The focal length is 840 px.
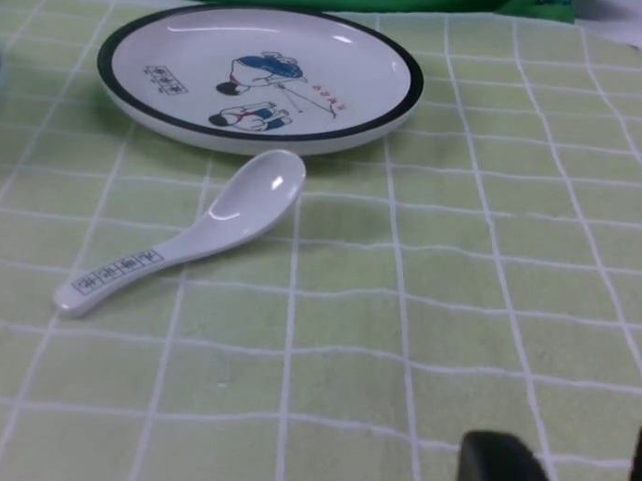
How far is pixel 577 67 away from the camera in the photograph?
61.5cm

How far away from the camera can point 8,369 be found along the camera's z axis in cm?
31.4

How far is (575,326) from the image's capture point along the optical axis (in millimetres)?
378

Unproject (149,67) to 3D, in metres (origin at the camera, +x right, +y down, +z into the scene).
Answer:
(-0.104, -0.105, 0.508)

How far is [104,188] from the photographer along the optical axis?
0.424 m

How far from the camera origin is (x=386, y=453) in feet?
0.997

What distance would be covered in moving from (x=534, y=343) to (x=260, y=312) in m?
0.117

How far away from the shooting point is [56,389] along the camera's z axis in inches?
12.13

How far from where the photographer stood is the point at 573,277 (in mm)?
409

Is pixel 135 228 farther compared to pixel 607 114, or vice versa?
pixel 607 114

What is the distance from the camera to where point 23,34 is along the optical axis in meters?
0.565

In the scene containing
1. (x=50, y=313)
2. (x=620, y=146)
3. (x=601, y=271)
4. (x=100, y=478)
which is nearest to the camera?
(x=100, y=478)

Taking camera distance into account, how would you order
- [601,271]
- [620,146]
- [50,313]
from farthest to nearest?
[620,146], [601,271], [50,313]

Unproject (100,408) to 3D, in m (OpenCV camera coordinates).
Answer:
(-0.081, 0.062, 0.304)

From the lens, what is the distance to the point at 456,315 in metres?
0.375

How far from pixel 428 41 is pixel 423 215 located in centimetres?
23.1

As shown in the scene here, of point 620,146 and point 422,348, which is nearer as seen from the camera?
point 422,348

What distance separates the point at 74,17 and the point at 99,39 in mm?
45

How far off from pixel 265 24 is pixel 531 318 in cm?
28.9

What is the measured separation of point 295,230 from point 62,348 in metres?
0.134

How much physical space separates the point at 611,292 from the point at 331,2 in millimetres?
346

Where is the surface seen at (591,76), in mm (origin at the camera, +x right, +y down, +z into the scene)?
(187, -114, 605)

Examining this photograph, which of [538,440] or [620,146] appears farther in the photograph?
[620,146]
